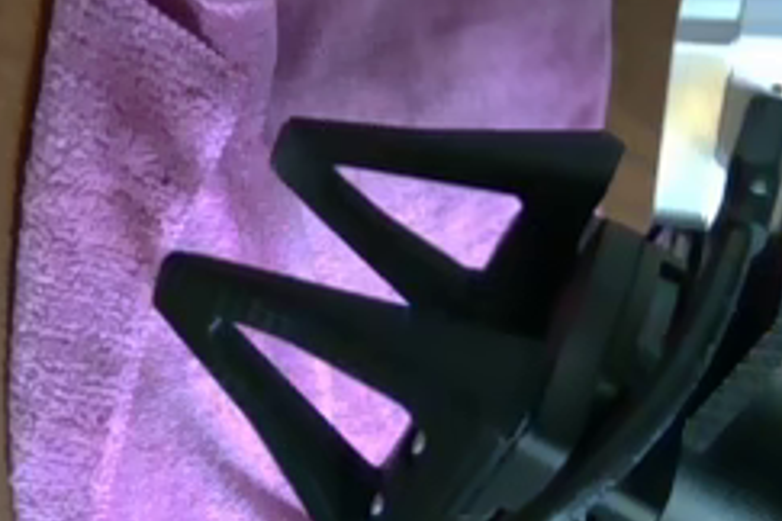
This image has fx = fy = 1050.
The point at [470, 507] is 14 centimetres above the table.
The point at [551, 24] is 0 centimetres above the table.
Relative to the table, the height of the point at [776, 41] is 16 centimetres.
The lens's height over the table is 25 centimetres.
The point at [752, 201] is 17 centimetres above the table.
